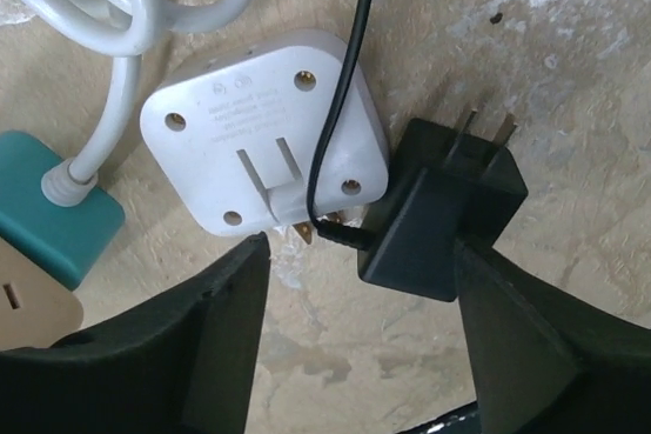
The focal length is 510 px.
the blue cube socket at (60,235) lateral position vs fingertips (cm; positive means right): -9.3
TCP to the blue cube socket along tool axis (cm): 0.9
